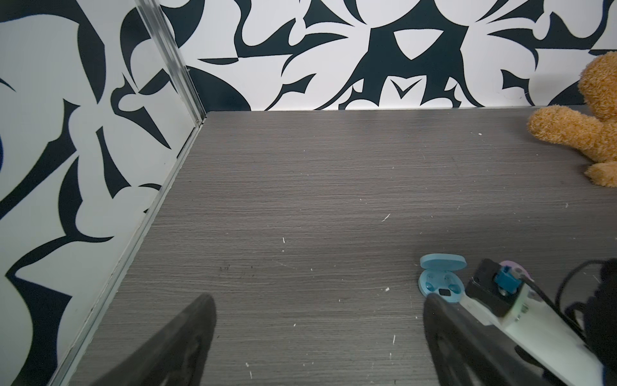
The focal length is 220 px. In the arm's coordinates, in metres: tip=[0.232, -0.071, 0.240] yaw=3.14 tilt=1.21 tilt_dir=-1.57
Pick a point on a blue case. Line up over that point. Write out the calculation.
Blue case: at (440, 280)
Where the gripper would land: (315, 364)
Error right in the image: about 0.176 m
Error up in the image: about 0.085 m
Image right, in the arm's axes = (cos(yaw), sin(yaw)) = (cos(3.14), sin(3.14)) = (-1.000, 0.002)
Image up, in the arm's axes = (-sin(yaw), cos(yaw)) = (-0.002, -1.000)
Move = error right * image right + error up * image up = 0.176 * (-1.000, 0.002) + 0.085 * (-0.002, -1.000) = (-0.176, -0.085) m
New position = tip + move = (0.232, -0.071) + (-0.176, -0.085) = (0.056, -0.156) m
Distance to move = sqrt((-0.176)^2 + (-0.085)^2) = 0.195 m
Lined up to begin with (within 0.02 m)? 0.195 >= 0.02, so no
